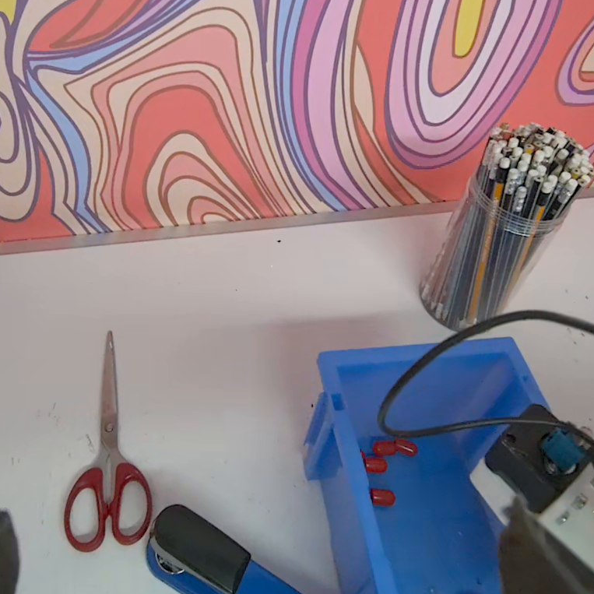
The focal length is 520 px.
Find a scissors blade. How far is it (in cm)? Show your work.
Location: (110, 367)
Endpoints: (109, 332), (109, 450)
Size in the image = 450 - 332 = 118 px
True size ≈ 10.5 cm
Depth = focal length · true size / size in the image = 520 · 10.5 / 118 = 46.3 cm
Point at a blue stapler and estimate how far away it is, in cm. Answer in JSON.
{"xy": [198, 559], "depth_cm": 32.8}
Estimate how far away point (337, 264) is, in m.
0.586
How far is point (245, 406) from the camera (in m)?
0.464
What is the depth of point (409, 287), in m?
0.572
